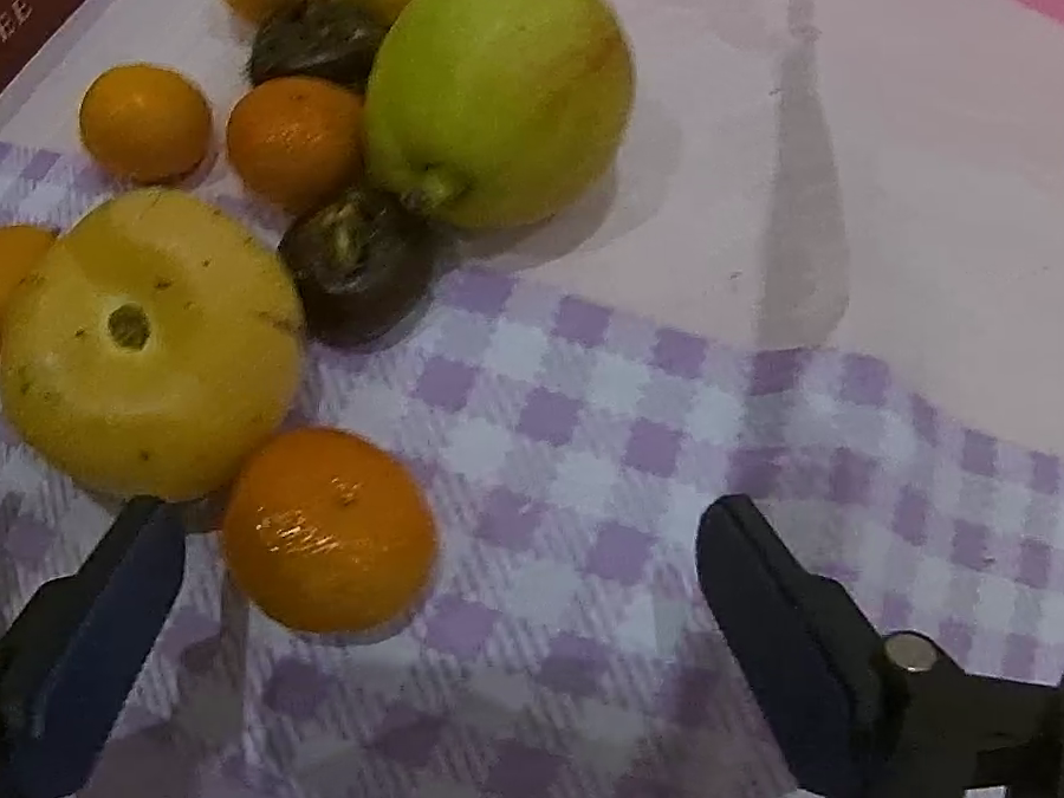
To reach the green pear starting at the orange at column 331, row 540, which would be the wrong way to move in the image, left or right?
left

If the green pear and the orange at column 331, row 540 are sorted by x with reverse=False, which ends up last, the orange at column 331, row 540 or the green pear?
the green pear

